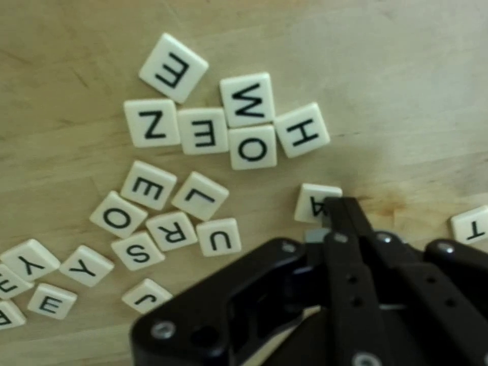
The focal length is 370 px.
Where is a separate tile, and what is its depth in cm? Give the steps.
Position in the image: (246, 90)
Edge pixels: (243, 75), (252, 124)
Apparent span = sqrt((252 - 243)^2 + (124 - 75)^2) = 50 px
True span ≈ 1.9 cm
Depth = focal length * true span / apparent span = 370 * 1.9 / 50 = 14.1 cm
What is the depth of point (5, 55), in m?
0.130
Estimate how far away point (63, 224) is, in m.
0.169
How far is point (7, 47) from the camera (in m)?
0.129
